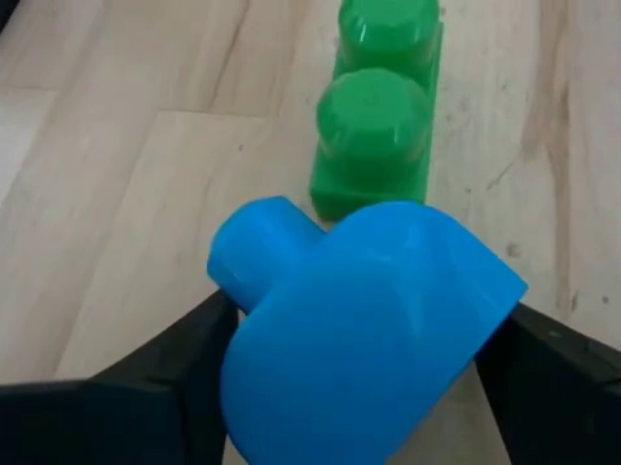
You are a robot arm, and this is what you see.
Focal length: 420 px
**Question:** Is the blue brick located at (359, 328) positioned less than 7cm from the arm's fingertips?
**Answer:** Yes

